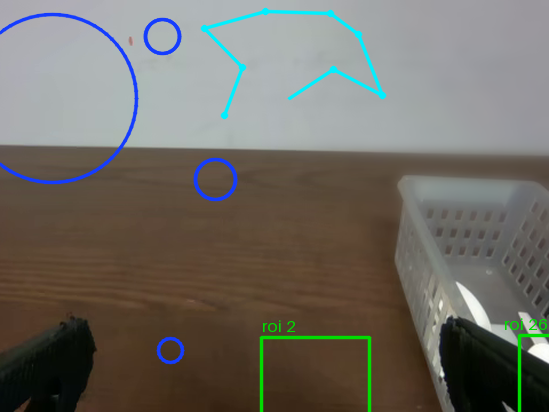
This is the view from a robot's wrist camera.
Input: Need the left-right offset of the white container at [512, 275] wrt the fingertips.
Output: 23.7 cm right
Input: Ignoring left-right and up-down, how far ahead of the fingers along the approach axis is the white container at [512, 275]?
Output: 21.6 cm
